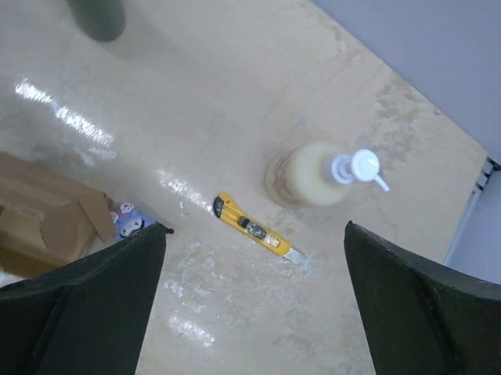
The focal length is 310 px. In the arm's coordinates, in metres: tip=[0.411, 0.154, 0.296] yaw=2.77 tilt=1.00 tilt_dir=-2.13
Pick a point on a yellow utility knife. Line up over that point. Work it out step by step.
Yellow utility knife: at (227, 210)
Spot straight below the gripper: (198, 224)
Offset right in the picture ≈ 0.038 m
Offset up in the picture ≈ 0.019 m
Picture right, in the arm's axes = (cos(yaw), sin(yaw)) = (cos(2.77), sin(2.77)) = (-0.932, 0.363)
Picture up, in the arm's axes = (-sin(yaw), cos(yaw)) = (-0.363, -0.932)
Move = offset right * picture right + offset up * picture up = 0.038 * (-0.932, 0.363) + 0.019 * (-0.363, -0.932) = (-0.042, -0.004) m
New position = tip + move = (0.411, 0.154) + (-0.042, -0.004) = (0.369, 0.150) m
Distance to move = sqrt((-0.042)^2 + (-0.004)^2) = 0.042 m
Already lined up (within 0.02 m)? 0.042 >= 0.02, so no
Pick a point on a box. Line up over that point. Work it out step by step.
Box: at (32, 226)
Spot straight below the gripper: (198, 224)
Offset right in the picture ≈ -0.198 m
Offset up in the picture ≈ -0.003 m
Picture right, in the arm's axes = (cos(yaw), sin(yaw)) = (cos(2.77), sin(2.77)) = (-0.932, 0.363)
Picture up, in the arm's axes = (-sin(yaw), cos(yaw)) = (-0.363, -0.932)
Move = offset right * picture right + offset up * picture up = -0.198 * (-0.932, 0.363) + (-0.003) * (-0.363, -0.932) = (0.186, -0.069) m
New position = tip + move = (0.411, 0.154) + (0.186, -0.069) = (0.597, 0.085) m
Distance to move = sqrt(0.186^2 + (-0.069)^2) = 0.198 m
Already lined up (within 0.02 m)? 0.198 >= 0.02, so no
